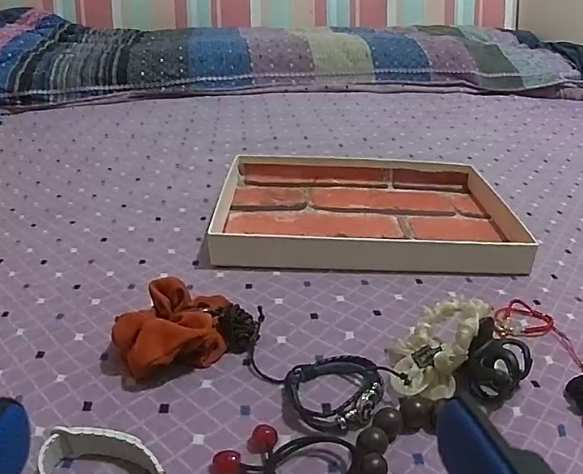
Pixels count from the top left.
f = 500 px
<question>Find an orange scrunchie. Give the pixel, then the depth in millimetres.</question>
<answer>x=169, y=337, 320 millimeters</answer>
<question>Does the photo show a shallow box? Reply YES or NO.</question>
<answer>YES</answer>
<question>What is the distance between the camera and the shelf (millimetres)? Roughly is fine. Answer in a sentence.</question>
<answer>I don't see the shelf anywhere in the frame.</answer>
